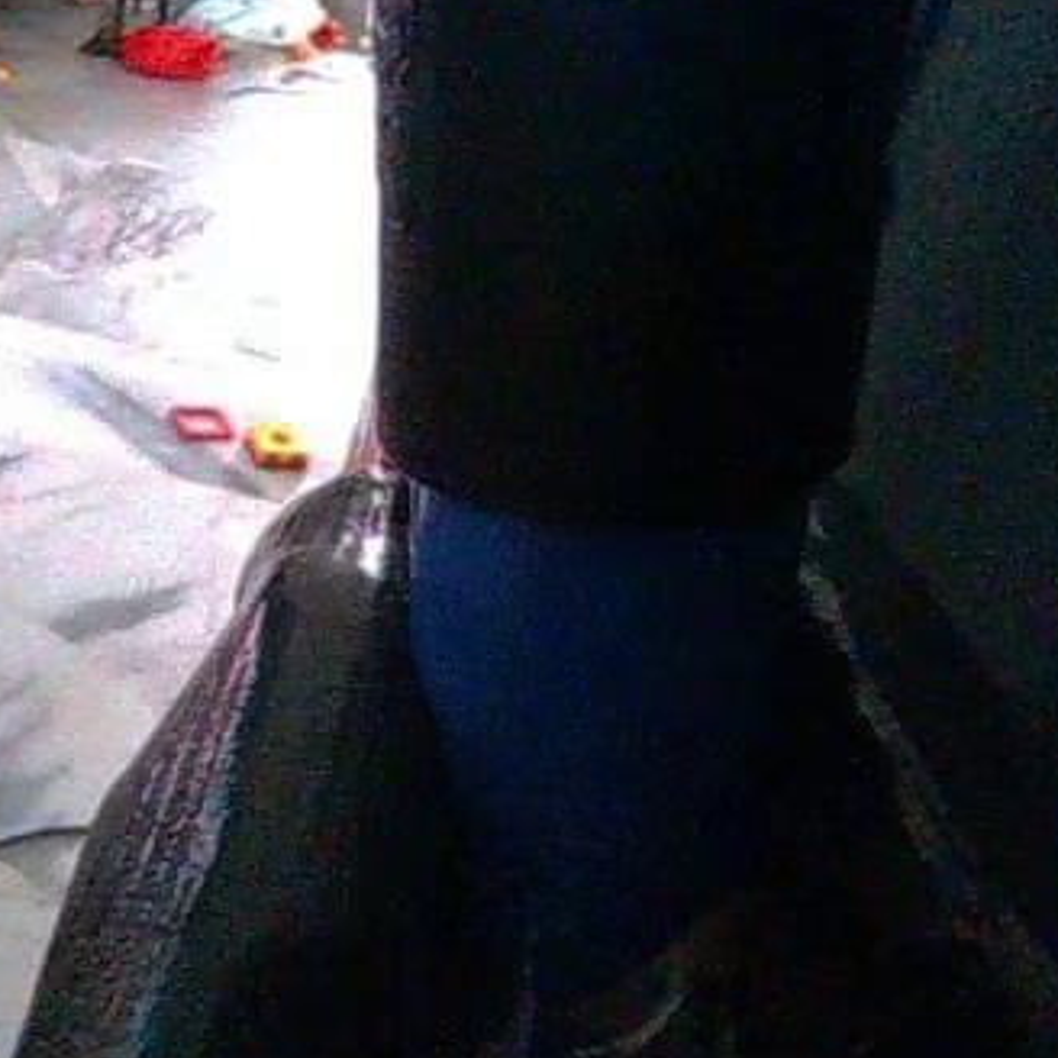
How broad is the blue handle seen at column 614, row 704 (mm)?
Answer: 16
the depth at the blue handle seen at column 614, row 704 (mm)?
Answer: 64
